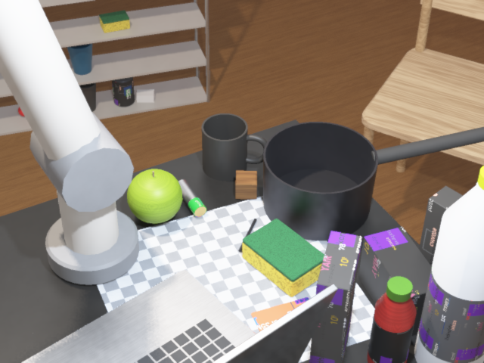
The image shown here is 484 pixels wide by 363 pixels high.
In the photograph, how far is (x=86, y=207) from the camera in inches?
46.27

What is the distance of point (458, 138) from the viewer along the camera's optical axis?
4.391 ft

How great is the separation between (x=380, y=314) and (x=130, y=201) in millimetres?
427

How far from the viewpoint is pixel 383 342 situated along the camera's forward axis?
1114 millimetres

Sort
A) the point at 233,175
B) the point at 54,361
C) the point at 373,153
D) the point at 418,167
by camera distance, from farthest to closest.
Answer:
the point at 418,167 → the point at 233,175 → the point at 373,153 → the point at 54,361

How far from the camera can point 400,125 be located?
236.4 cm

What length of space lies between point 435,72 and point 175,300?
5.075 feet

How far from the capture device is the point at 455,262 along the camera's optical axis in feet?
3.34

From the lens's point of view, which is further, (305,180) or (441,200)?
(305,180)

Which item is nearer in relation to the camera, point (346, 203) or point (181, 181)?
point (346, 203)

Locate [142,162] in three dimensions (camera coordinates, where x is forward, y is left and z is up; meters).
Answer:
(2.963, 0.327, 0.063)

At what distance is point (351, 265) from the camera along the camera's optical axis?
1.04 m

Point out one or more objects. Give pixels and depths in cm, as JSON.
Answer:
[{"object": "box", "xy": [341, 304], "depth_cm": 103.1}, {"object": "cube", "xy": [246, 184], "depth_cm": 138.2}]

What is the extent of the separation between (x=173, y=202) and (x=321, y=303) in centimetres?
40.2

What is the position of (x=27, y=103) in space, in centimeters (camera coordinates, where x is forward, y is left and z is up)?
(107.0, 25.5, 9.2)

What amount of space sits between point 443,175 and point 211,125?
1645 mm

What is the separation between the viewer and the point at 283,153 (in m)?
1.41

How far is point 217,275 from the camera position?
1.28 meters
